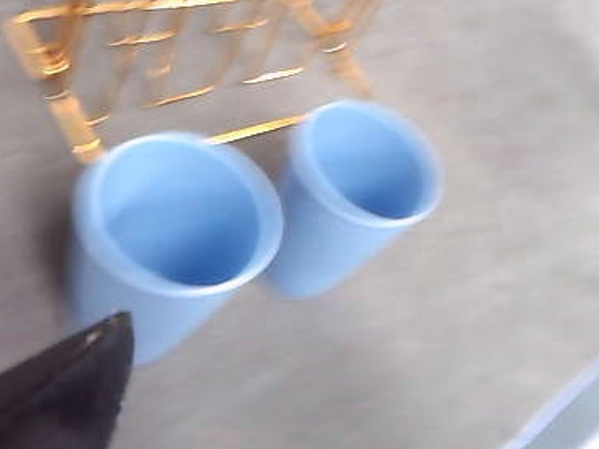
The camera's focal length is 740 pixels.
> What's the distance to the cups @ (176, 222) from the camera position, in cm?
around 38.8 cm
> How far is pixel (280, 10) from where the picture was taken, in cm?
around 59.8 cm
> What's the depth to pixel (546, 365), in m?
around 0.505 m
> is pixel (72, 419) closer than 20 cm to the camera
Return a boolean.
true
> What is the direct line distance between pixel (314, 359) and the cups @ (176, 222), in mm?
around 119 mm
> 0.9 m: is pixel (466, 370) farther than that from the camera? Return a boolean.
false
